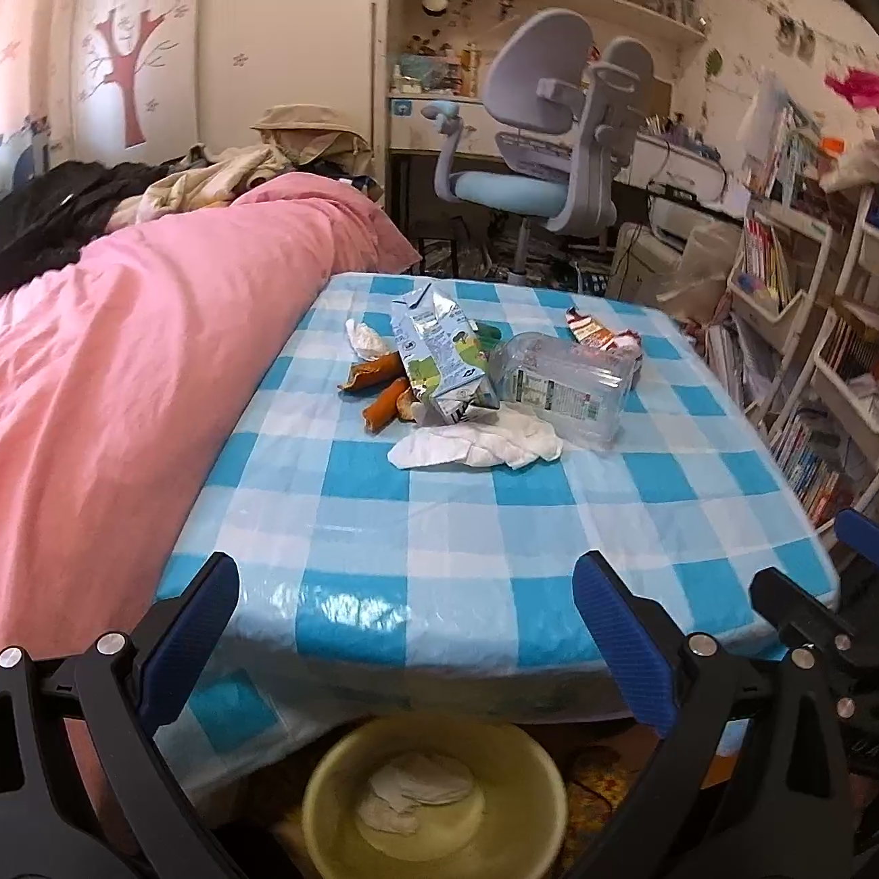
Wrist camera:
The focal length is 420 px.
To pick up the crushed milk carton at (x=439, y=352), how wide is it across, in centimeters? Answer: Roughly 6.3 centimeters.
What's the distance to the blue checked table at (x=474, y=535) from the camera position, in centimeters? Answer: Roughly 24.4 centimeters.
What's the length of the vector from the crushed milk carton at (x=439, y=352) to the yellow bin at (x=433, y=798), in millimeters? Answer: Roughly 519 millimeters.
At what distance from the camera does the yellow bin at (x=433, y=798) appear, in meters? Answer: Roughly 0.377 meters.
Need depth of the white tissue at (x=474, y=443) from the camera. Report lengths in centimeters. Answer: Roughly 29.1 centimeters.
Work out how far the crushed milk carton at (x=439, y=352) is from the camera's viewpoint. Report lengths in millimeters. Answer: Roughly 315 millimeters.
